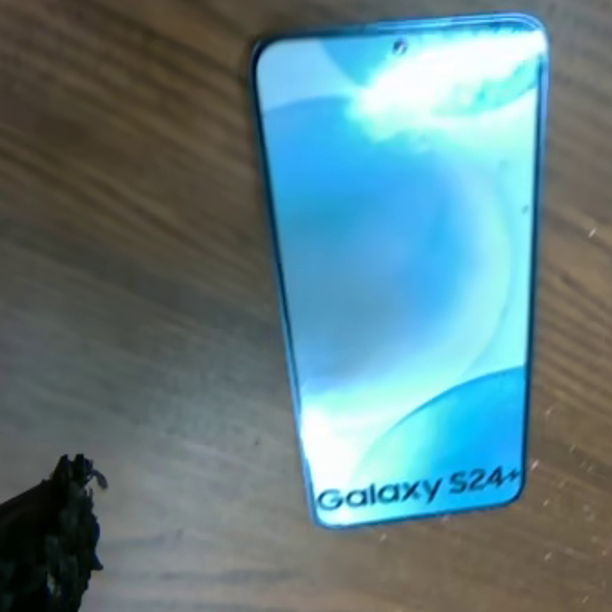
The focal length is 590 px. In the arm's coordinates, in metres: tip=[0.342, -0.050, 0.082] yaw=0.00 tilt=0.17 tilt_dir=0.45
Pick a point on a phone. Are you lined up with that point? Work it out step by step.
Phone: at (400, 102)
Where the gripper would land: (333, 312)
Gap right in the image ≈ 0.019 m
Gap up in the image ≈ 0.058 m
Image right, in the arm's axes = (cos(yaw), sin(yaw)) = (cos(0.00), sin(0.00)) = (1.000, 0.000)
Image up, in the arm's axes = (-sin(yaw), cos(yaw)) = (0.000, 1.000)
Move = gap right · image right + gap up · image up = 0.019 · (1.000, 0.000) + 0.058 · (0.000, 1.000) = (0.019, 0.058) m
New position = tip + move = (0.342, -0.050) + (0.019, 0.058) = (0.361, 0.008) m
Distance to move = √(0.019² + 0.058²) = 0.061 m
Lined up (within 0.02 m)? 0.061 ≥ 0.02, so no
